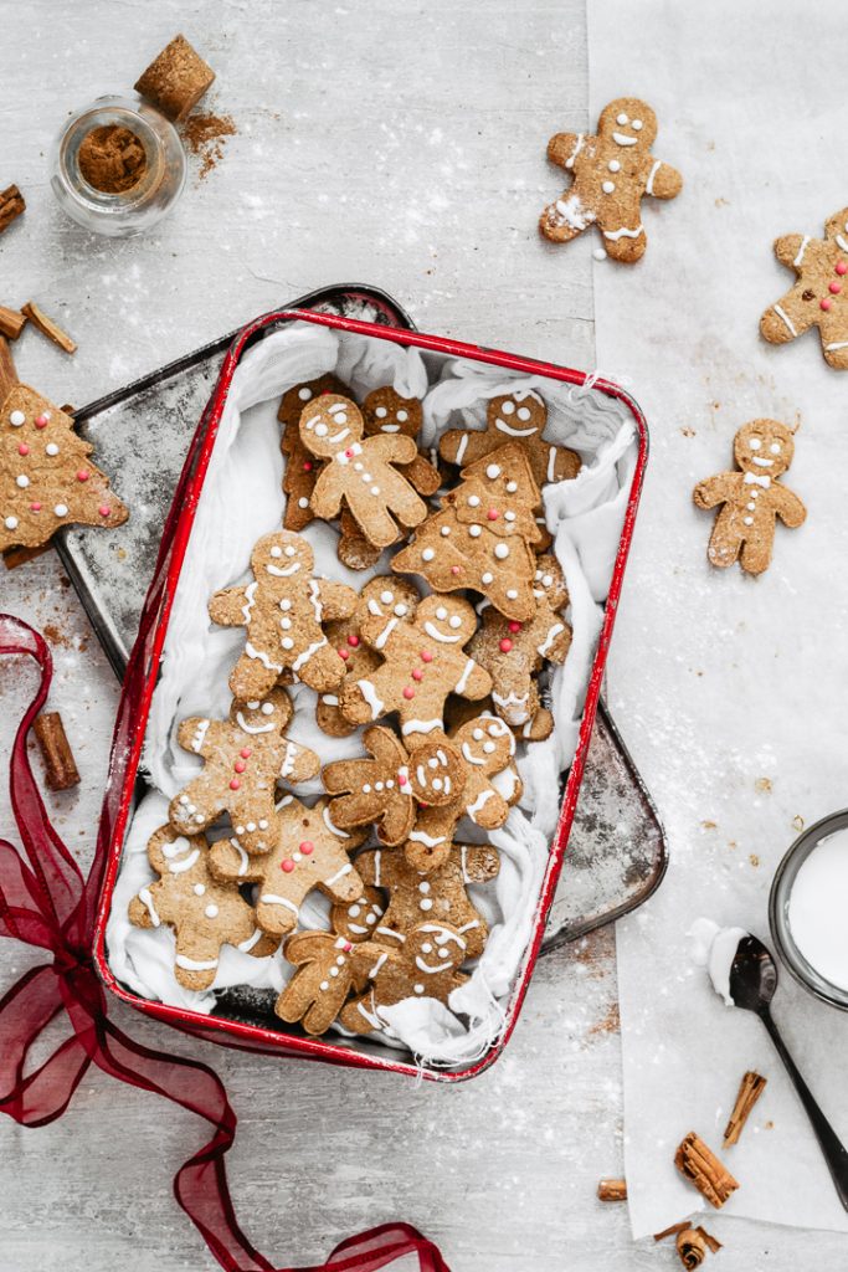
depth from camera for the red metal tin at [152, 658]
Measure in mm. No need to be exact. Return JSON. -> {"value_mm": 735}
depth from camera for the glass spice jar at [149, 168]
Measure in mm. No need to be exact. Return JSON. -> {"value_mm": 786}
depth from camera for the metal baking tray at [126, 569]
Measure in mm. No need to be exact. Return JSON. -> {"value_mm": 787}
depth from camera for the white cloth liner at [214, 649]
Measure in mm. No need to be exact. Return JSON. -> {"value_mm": 757}
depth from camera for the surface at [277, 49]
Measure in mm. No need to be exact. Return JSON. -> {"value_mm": 812}
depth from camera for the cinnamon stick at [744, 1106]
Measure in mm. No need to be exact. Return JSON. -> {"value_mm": 815}
